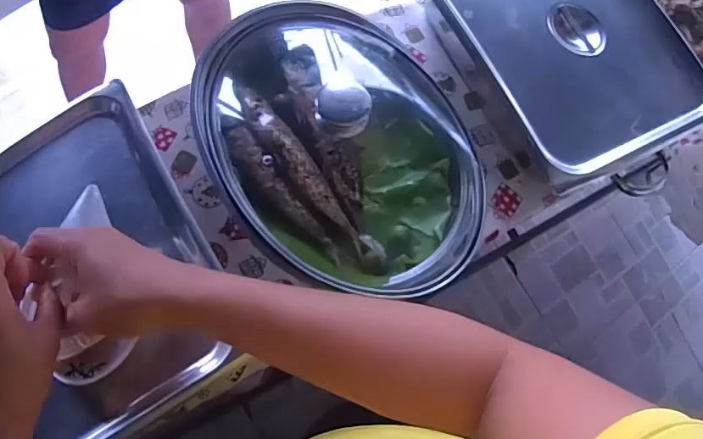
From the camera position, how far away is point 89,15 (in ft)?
2.890

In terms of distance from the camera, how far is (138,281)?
285 mm

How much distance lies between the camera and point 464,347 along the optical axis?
0.928ft

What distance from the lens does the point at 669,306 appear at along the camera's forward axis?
1463mm

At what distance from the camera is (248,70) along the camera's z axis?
21.52 inches

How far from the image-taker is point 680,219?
158.7cm

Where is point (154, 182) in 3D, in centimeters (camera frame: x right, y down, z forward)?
(-18.4, -3.7, 46.5)

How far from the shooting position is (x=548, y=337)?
1.388m

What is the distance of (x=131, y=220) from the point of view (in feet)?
1.491

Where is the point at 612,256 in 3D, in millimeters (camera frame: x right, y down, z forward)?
(819, 105, 1498)

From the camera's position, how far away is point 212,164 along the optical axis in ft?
1.591

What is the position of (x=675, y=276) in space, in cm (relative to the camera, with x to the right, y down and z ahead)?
(108.1, 17.3, 150.6)
